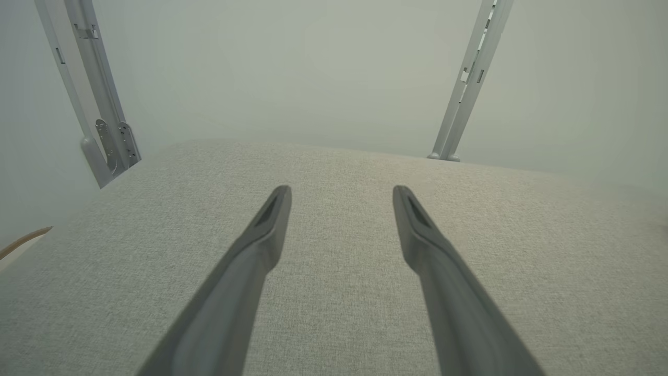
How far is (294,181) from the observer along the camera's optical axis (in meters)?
0.356

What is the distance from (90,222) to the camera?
0.270 meters

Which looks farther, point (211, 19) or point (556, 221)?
point (211, 19)

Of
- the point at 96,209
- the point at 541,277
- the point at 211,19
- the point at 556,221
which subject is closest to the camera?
the point at 541,277

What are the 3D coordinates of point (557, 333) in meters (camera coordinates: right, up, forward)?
(0.193, -0.134, 0.209)

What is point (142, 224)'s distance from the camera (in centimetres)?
27.0

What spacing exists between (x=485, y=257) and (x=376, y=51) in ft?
1.870

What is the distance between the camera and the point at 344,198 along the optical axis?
0.332 m

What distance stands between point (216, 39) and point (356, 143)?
470 millimetres

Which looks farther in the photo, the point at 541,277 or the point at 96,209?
the point at 96,209

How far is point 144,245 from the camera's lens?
0.248 m

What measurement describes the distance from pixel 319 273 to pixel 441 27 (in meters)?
0.669

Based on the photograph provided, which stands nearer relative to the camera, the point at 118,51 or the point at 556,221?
the point at 556,221

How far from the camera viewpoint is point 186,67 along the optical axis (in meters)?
0.680

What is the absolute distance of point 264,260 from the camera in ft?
0.255

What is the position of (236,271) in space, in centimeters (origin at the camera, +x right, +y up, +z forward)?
(-2.6, -2.5, 6.7)

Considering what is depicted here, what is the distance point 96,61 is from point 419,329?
945 mm

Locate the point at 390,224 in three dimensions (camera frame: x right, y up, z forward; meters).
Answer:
(0.066, -0.054, 0.298)

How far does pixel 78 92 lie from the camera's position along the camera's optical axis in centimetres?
61.7

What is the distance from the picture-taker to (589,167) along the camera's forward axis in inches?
31.22

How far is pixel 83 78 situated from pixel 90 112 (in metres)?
0.088

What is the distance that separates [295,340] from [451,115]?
0.738m

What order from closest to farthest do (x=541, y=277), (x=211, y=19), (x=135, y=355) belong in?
(x=135, y=355)
(x=541, y=277)
(x=211, y=19)
